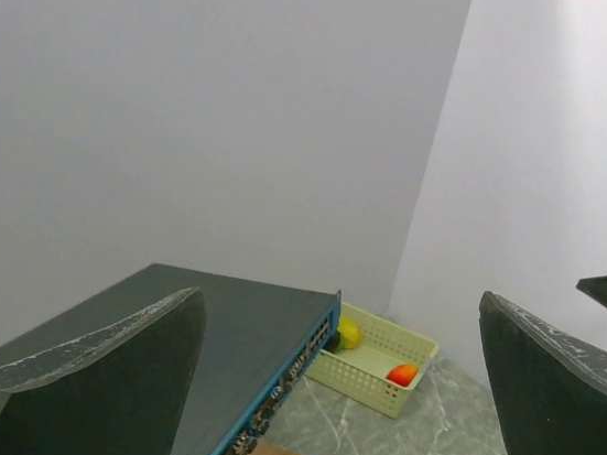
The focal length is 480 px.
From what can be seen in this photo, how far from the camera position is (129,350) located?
0.106m

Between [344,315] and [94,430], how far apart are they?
1.066 meters

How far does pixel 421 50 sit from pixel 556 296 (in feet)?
1.940

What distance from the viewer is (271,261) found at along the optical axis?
100.1cm

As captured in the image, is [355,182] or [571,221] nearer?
[571,221]

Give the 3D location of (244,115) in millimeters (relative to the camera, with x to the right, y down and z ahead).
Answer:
(-99, -192, 843)

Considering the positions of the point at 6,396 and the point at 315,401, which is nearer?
the point at 6,396

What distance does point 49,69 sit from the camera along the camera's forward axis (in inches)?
26.28

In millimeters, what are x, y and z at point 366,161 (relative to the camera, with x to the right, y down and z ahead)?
(141, -145, 1045)

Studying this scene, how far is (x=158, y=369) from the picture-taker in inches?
4.70

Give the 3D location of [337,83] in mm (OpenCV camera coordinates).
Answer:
(69, -278, 927)

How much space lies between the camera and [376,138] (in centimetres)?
103.2

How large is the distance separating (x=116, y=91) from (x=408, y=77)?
59.0 cm

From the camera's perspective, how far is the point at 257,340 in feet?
1.706

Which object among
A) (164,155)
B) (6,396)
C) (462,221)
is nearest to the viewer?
(6,396)

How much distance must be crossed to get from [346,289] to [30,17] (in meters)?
0.804

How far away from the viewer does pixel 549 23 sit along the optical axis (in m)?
0.884

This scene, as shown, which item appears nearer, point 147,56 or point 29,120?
point 29,120

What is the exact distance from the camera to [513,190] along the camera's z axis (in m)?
0.966

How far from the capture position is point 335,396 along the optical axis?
3.085 ft

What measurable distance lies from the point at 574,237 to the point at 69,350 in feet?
3.141

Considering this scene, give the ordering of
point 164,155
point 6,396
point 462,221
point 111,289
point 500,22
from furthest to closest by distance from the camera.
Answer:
point 462,221 → point 500,22 → point 164,155 → point 111,289 → point 6,396

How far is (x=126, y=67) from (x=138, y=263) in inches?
12.34
